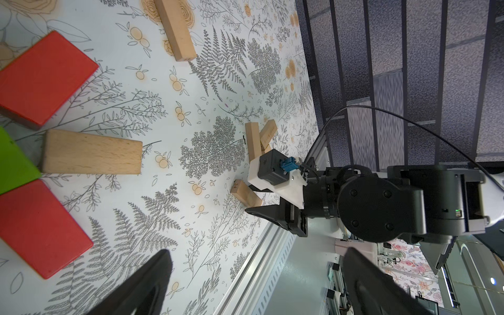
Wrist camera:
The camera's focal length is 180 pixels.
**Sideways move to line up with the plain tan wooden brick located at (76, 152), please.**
That's 0.131 meters left.

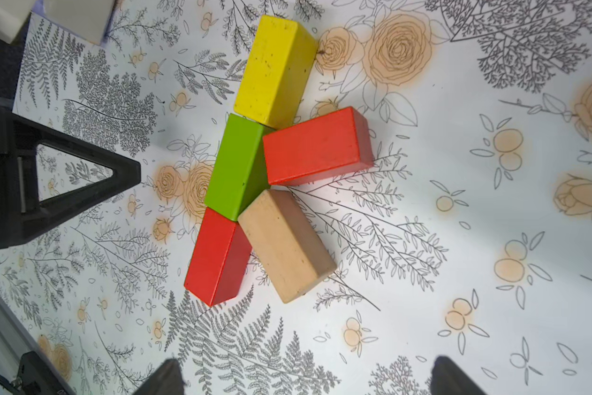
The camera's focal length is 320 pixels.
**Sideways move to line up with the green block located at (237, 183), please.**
That's 0.044 meters left.

